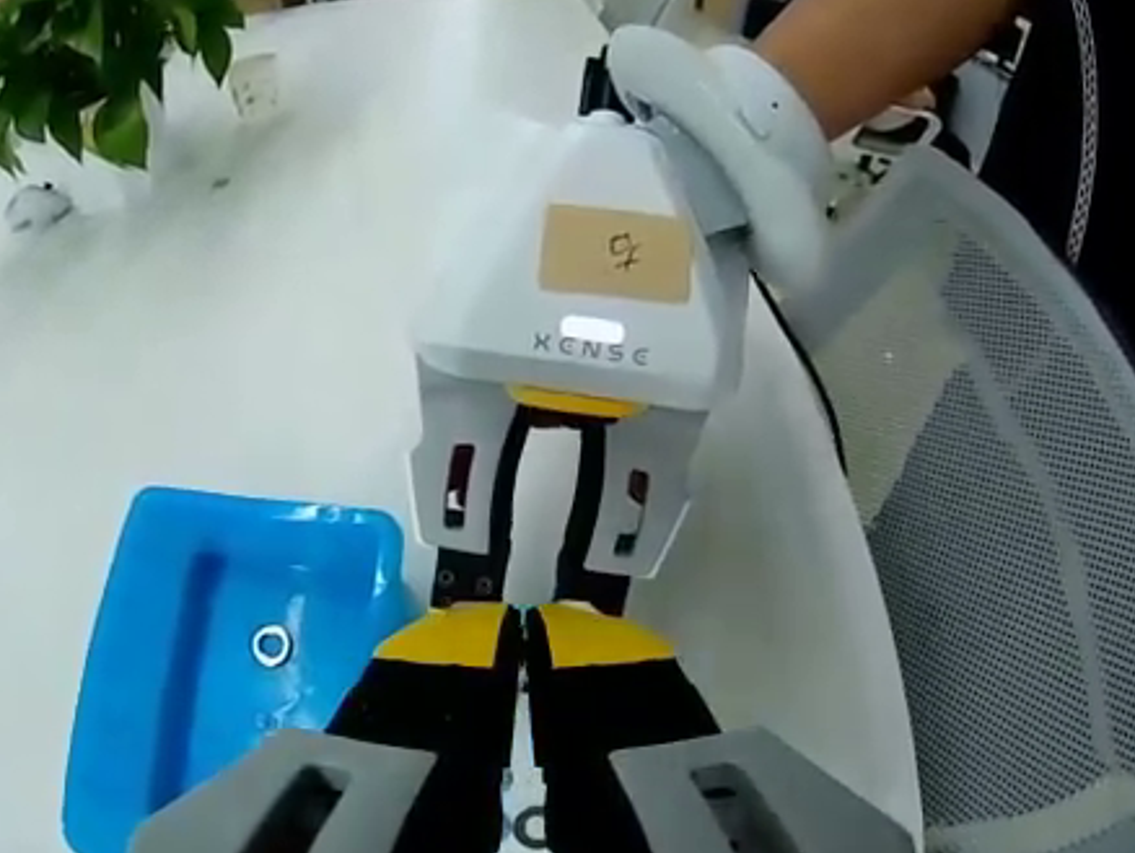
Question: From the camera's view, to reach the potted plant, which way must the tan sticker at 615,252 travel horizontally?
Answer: Left

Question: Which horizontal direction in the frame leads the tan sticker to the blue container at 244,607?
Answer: Left

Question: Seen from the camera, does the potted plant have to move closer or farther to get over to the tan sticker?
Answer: Closer

